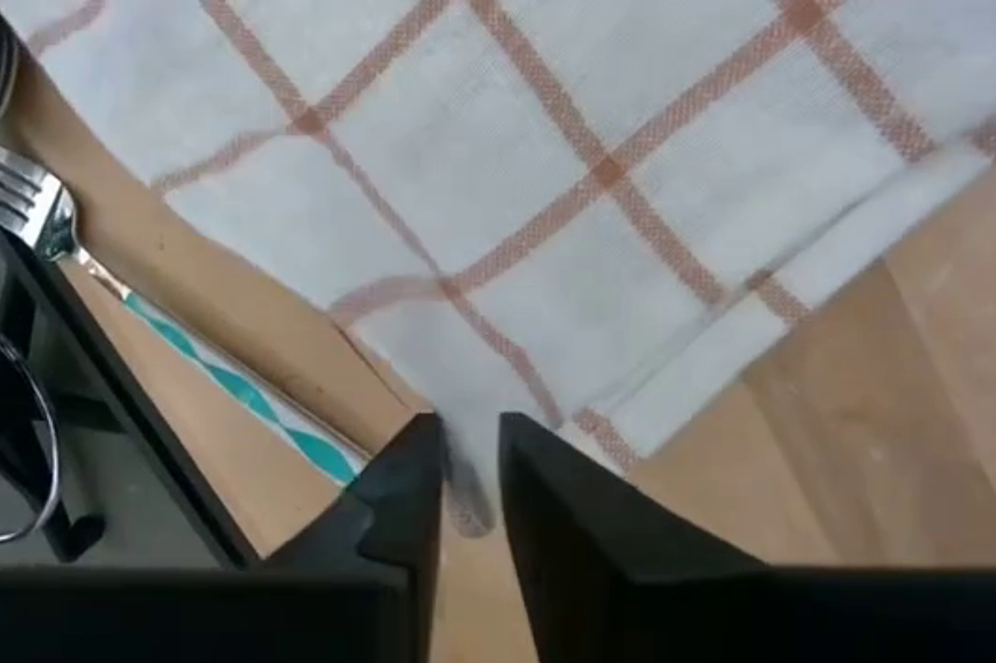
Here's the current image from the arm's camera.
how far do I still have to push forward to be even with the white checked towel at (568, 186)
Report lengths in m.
0.087 m
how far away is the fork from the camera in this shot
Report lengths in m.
0.209 m
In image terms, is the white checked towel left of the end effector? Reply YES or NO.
NO
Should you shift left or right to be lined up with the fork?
Left
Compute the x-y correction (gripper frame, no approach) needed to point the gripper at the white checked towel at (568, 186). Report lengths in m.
Right: 0.034 m and up: 0.035 m
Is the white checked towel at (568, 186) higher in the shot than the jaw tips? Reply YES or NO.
YES
